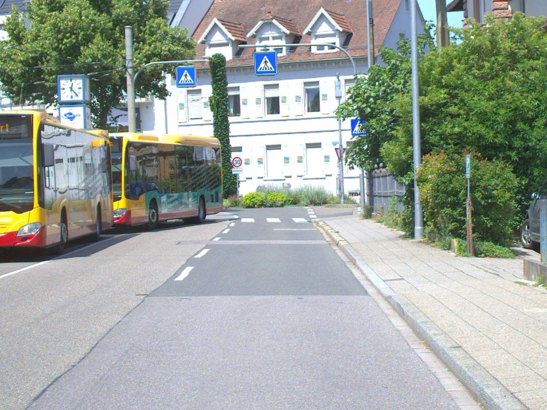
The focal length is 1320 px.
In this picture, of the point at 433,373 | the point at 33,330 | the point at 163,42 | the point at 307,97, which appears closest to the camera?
the point at 433,373

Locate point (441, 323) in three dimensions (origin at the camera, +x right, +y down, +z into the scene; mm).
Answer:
(1672, 1172, 13107)

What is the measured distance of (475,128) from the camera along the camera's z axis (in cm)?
2743

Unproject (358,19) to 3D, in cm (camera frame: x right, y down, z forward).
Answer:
(515, -1110, 7965)

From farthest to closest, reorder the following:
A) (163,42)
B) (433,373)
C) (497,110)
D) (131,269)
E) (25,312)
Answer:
1. (163,42)
2. (497,110)
3. (131,269)
4. (25,312)
5. (433,373)

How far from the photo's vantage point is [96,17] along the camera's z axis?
56.4 metres

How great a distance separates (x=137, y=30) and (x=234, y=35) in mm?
27442

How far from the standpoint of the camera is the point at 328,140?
77663 millimetres

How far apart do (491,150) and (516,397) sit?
19.3 m

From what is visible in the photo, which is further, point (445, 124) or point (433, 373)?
point (445, 124)

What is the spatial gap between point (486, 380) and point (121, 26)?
163 ft

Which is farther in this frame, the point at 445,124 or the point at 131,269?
the point at 445,124

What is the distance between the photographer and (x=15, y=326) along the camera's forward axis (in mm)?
14087

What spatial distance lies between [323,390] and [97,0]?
4978 centimetres

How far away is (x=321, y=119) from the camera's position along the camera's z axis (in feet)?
255

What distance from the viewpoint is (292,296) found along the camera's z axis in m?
17.5

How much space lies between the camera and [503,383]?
9292 millimetres

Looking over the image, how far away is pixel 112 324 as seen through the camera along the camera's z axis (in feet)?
46.4

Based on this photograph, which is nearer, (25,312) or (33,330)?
(33,330)

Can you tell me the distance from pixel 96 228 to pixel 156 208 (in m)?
8.95

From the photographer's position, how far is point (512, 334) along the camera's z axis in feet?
38.9

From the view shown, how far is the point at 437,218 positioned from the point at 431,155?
1.37m

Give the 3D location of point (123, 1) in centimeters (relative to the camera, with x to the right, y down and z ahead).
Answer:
(-665, -894, 5863)
